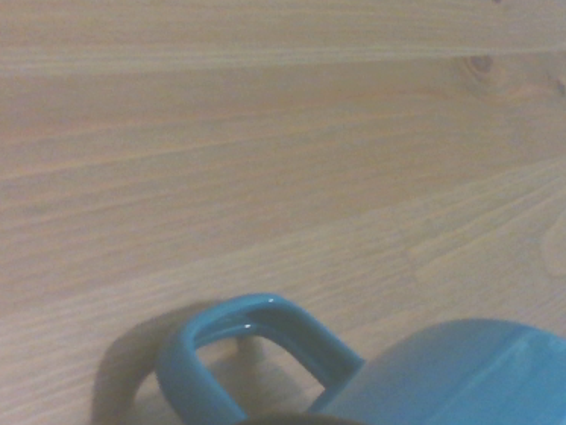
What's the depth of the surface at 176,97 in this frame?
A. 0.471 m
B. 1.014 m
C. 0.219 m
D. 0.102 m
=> C. 0.219 m
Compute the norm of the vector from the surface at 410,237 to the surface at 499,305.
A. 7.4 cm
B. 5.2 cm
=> B. 5.2 cm
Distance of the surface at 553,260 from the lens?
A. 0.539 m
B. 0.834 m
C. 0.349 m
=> C. 0.349 m
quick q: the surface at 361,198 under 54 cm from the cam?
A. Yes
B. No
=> A. Yes
